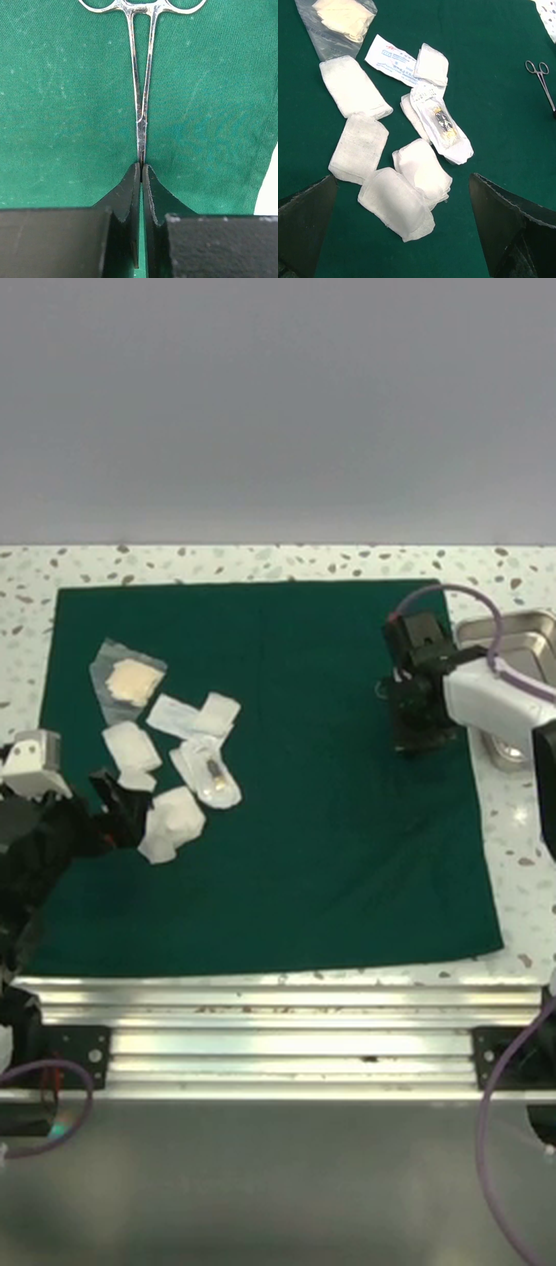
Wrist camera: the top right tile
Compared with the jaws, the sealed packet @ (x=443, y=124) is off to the right.
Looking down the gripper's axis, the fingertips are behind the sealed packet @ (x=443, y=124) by 12.9 cm.
